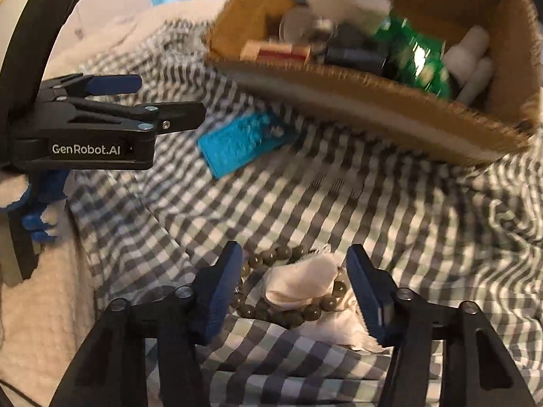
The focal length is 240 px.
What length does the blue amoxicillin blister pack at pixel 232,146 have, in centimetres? Around 9.4 centimetres, longest side.
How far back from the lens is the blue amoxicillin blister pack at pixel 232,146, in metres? Roughly 0.242 metres from the viewpoint.
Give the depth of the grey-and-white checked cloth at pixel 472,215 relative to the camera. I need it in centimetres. 17.1 centimetres from the camera.
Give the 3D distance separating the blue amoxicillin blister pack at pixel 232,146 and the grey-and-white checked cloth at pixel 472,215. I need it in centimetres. That's roughly 25.0 centimetres.
